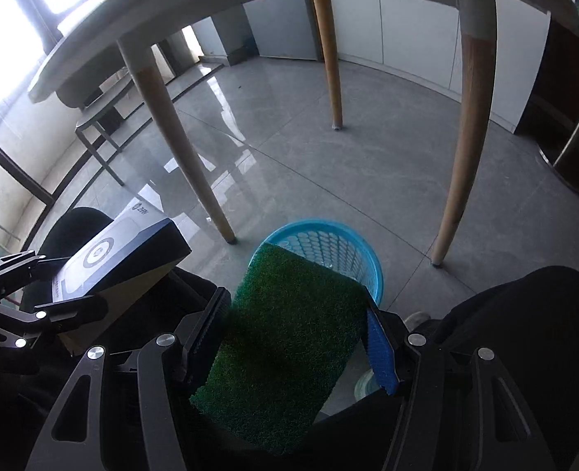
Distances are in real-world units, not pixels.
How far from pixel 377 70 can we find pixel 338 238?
119.4cm

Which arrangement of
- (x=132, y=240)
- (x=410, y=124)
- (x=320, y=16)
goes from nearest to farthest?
(x=132, y=240)
(x=320, y=16)
(x=410, y=124)

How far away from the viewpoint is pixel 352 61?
121.6 centimetres

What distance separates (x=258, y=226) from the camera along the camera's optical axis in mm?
868

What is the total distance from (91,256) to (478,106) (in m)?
0.462

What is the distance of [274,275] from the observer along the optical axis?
0.354ft

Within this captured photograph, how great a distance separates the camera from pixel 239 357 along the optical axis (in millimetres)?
98

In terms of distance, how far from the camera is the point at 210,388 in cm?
9.6

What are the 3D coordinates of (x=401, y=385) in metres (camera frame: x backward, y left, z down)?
(-0.062, -0.034, 0.046)

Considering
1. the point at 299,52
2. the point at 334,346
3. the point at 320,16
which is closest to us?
the point at 334,346

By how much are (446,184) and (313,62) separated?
113.9cm

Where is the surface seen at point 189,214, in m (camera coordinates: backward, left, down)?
(-0.969, 0.405, -0.083)

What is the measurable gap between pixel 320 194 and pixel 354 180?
0.131m

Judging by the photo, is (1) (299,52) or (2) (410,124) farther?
(1) (299,52)

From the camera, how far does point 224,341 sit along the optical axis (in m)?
0.101

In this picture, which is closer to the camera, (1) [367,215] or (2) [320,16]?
(2) [320,16]

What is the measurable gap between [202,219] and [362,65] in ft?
4.057

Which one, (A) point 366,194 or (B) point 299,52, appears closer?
(A) point 366,194

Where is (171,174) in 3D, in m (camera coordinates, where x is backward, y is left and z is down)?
(-1.120, 0.576, -0.293)

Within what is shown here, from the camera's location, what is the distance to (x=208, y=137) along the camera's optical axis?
1.176m

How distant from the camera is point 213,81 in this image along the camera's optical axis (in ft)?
4.890

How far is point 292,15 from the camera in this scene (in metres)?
1.028

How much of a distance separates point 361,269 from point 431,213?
384 mm
